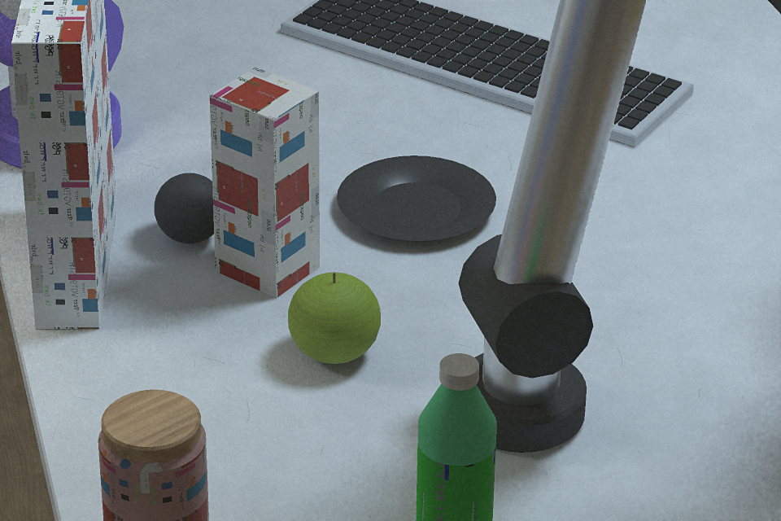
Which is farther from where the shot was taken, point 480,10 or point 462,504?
point 480,10

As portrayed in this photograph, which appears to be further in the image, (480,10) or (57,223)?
(480,10)

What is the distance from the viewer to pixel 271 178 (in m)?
2.19

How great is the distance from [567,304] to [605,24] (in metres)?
0.25

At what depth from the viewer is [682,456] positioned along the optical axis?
2.08 metres

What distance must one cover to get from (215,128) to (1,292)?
1737mm

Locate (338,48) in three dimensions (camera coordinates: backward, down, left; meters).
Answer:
(-2.646, -0.227, 0.056)

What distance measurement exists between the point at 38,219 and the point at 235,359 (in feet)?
0.70

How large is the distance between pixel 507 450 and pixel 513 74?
618 mm

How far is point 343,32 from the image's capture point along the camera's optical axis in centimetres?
265.1

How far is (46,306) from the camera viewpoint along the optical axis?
7.226 feet

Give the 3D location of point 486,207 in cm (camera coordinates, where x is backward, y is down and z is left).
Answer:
(-236.9, -5.0, -9.3)

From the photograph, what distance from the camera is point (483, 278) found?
6.700 ft

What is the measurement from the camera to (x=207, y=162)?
2458mm

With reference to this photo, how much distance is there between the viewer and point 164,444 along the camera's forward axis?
183.5cm

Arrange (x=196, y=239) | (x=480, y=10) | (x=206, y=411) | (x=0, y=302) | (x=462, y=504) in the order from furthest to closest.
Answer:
1. (x=0, y=302)
2. (x=480, y=10)
3. (x=196, y=239)
4. (x=206, y=411)
5. (x=462, y=504)

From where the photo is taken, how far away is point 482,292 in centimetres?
203.6
